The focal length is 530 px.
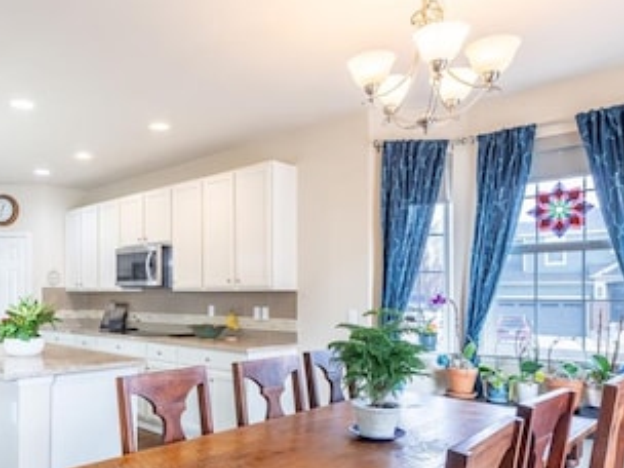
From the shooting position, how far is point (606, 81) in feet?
12.2

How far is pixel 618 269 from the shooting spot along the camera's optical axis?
11.9 ft

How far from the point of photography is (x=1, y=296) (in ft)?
18.3

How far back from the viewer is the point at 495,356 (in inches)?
153

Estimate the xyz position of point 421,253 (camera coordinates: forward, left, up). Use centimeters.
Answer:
(391, -70, -16)

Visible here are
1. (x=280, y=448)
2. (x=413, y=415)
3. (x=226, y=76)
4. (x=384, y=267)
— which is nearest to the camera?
(x=280, y=448)

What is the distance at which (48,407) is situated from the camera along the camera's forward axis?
255 cm

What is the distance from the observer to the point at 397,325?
2.03 metres

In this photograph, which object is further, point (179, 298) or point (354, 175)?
point (179, 298)

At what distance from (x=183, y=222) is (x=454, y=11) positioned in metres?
2.85

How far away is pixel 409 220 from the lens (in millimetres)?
3955

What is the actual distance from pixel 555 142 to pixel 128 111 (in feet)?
9.25

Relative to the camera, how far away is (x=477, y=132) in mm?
4110

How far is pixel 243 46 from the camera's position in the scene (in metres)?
2.93

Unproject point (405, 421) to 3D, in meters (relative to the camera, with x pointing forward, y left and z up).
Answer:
(2.24, -0.36, -0.78)

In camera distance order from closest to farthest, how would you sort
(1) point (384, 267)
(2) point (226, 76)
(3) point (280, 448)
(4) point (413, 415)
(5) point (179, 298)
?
1. (3) point (280, 448)
2. (4) point (413, 415)
3. (2) point (226, 76)
4. (1) point (384, 267)
5. (5) point (179, 298)

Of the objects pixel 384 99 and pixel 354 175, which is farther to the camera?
pixel 354 175

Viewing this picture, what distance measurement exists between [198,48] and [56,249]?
4114 millimetres

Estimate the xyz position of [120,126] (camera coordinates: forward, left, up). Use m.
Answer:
(4.08, 1.52, 0.84)

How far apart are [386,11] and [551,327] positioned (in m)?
2.28

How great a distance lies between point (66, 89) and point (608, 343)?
3665mm

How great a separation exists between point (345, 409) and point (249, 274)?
6.69 feet

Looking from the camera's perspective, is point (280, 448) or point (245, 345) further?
point (245, 345)
